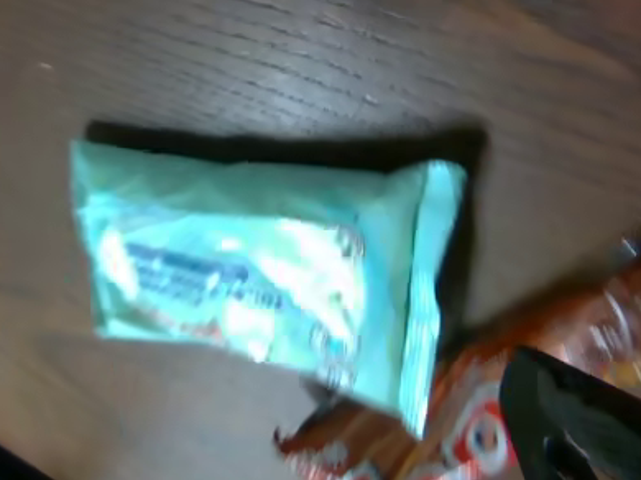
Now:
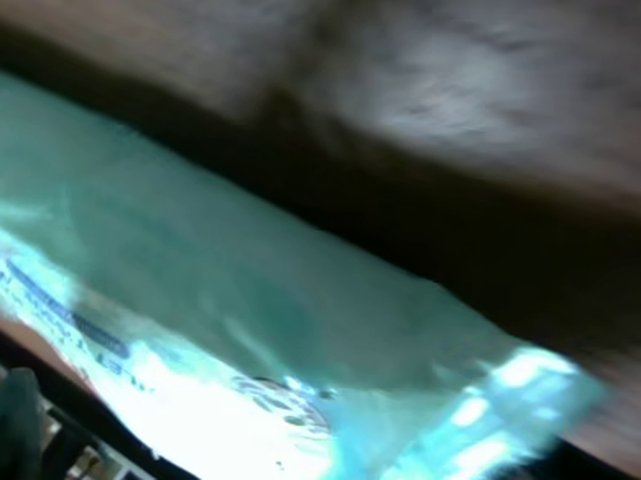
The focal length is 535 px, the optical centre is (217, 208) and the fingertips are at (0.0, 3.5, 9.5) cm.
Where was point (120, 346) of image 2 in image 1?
[242, 269]
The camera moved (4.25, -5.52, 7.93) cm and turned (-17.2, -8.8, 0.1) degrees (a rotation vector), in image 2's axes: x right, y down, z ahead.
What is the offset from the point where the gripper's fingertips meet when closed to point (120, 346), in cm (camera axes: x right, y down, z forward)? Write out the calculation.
In image 1: (242, 269)
Lens distortion: small
With the camera's turn undone = (242, 269) rotated by (17.2, 8.8, -0.1) degrees = (327, 106)
Parallax in y = 106 − 346 = -240 px
Pixels from centre = 106 − 208 = -102 px
Depth = (focal length × move down − pixels from centre × move ahead) ÷ parallax = (535 × (-5.52) − (-102) × 7.93) ÷ (-240) = (-2953.2 − (-808.86)) ÷ (-240) = -2144.34 ÷ (-240) = 8.9 cm
Right of the camera = (x − centre x) × depth ÷ focal length = (120 − 217) × 8.9 ÷ 535 = -1.6 cm
Down from the camera = (y − centre y) × depth ÷ focal length = (346 − 208) × 8.9 ÷ 535 = 2.3 cm
From the fingertips = (right, down, depth) − fingertips = (-1.6, 2.3, 8.9) − (0.0, 3.5, 9.5) = (-1.6, -1.2, -0.6) cm
Between the fingers? maybe
